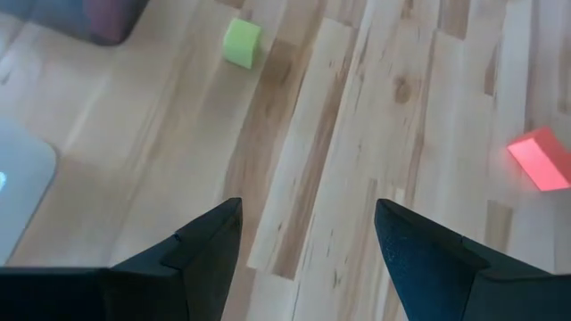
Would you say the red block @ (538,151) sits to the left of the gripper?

no

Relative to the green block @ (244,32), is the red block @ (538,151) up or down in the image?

down

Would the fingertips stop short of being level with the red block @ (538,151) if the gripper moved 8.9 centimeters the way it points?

yes

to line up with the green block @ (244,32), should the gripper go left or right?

left

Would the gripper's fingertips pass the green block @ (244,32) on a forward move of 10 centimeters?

no

